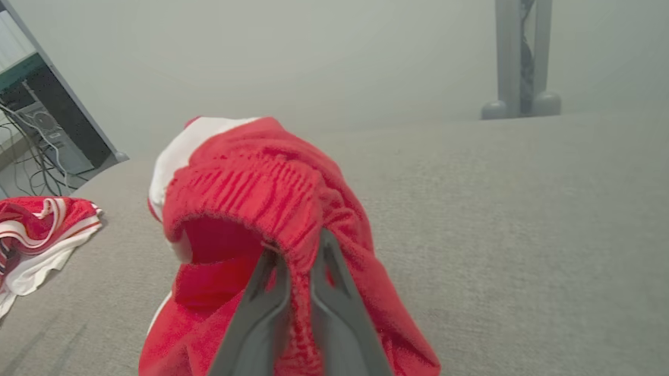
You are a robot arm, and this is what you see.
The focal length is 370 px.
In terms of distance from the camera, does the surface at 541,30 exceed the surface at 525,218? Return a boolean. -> True
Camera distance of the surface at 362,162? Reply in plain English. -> It's roughly 39 centimeters from the lens.
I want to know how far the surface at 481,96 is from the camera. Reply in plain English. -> Looks like 66 centimeters.
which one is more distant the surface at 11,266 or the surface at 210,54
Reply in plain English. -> The more distant is the surface at 210,54.
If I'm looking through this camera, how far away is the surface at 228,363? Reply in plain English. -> That's 6 centimeters.
